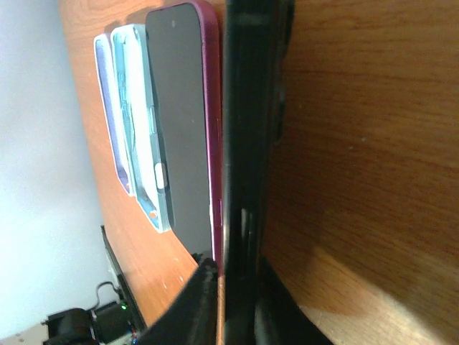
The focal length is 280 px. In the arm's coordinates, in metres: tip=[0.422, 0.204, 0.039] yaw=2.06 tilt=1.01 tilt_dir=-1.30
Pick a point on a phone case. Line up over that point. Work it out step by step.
Phone case: pixel (102, 44)
Going straight down, the gripper lands at: (290, 244)
Offset right in the image ≈ -0.252 m
Offset up in the image ≈ 0.100 m
Image right, in the arm's axes = (cos(yaw), sin(yaw)) = (cos(2.06), sin(2.06)) = (-0.470, 0.883)
Image up, in the arm's axes = (-sin(yaw), cos(yaw)) = (-0.883, -0.470)
Move = offset right * image right + offset up * image up = -0.252 * (-0.470, 0.883) + 0.100 * (-0.883, -0.470) = (0.030, -0.270) m
New position = tip + move = (0.422, 0.204) + (0.030, -0.270) = (0.452, -0.066) m
Length of the move = sqrt(0.030^2 + (-0.270)^2) = 0.272 m
Lined up to begin with (within 0.02 m)? 0.272 >= 0.02, so no
